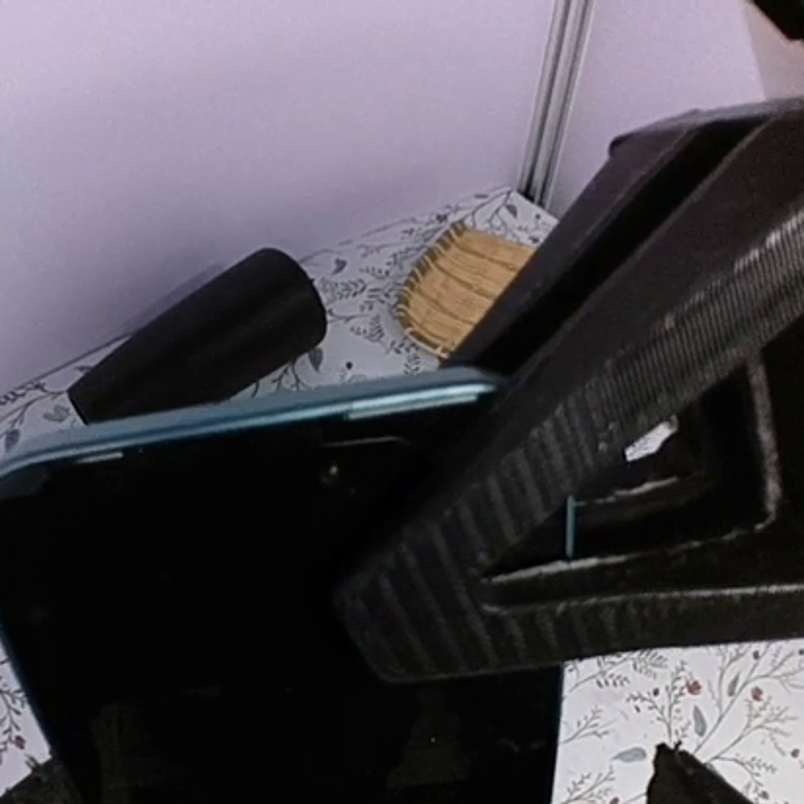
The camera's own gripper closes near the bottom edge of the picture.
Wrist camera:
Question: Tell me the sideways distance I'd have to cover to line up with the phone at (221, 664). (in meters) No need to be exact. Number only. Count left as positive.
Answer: +0.02

